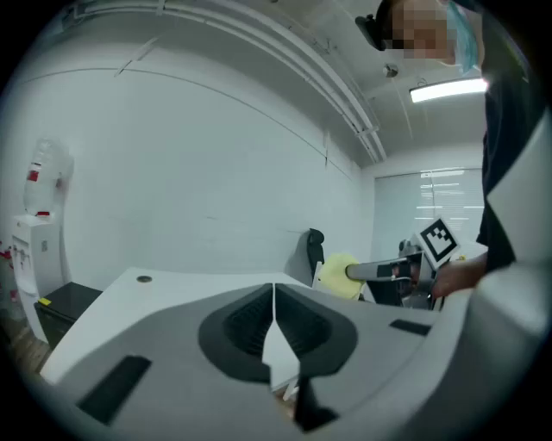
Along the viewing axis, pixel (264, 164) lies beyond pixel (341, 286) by 0.87 metres.
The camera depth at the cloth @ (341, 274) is 0.22 metres.
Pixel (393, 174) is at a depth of 1.80 metres.
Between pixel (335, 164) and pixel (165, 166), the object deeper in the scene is pixel (335, 164).
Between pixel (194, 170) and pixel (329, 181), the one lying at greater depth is pixel (329, 181).
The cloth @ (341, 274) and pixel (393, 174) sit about 2.71 metres from each other.
